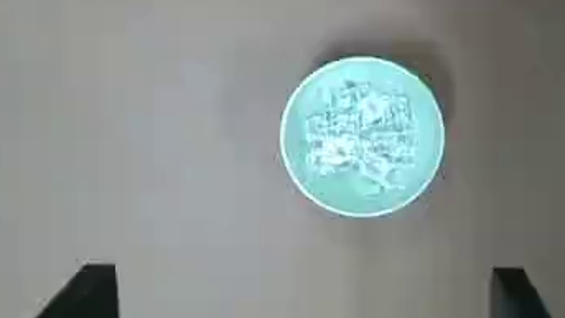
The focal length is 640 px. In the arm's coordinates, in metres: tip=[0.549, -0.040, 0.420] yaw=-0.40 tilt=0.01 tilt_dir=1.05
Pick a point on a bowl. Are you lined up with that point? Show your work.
Bowl: pixel (361, 134)
Where the gripper would land: (339, 76)
Error right in the picture ≈ 0.019 m
Error up in the picture ≈ -0.052 m
Picture right, in the arm's axes = (cos(yaw), sin(yaw)) = (cos(-0.40), sin(-0.40)) = (0.921, -0.389)
Picture up, in the arm's axes = (-sin(yaw), cos(yaw)) = (0.389, 0.921)
Move = error right × picture right + error up × picture up = 0.019 × (0.921, -0.389) + (-0.052) × (0.389, 0.921) = (-0.003, -0.055) m
Goal = tip + move = (0.549, -0.040) + (-0.003, -0.055) = (0.546, -0.095) m
Distance to move = √((-0.003)² + (-0.055)²) = 0.055 m
Lined up (within 0.02 m)? 0.055 ≥ 0.02, so no
